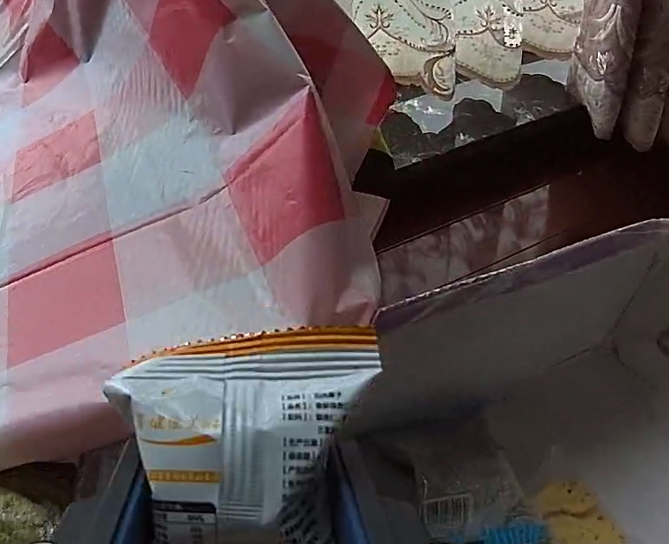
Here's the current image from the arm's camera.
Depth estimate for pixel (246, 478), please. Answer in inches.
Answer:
3.8
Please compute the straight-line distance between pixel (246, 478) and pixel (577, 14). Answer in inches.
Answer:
46.9
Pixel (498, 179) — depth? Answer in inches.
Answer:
43.2
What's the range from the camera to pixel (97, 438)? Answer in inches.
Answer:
7.0
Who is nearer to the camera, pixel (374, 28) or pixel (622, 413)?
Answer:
pixel (622, 413)
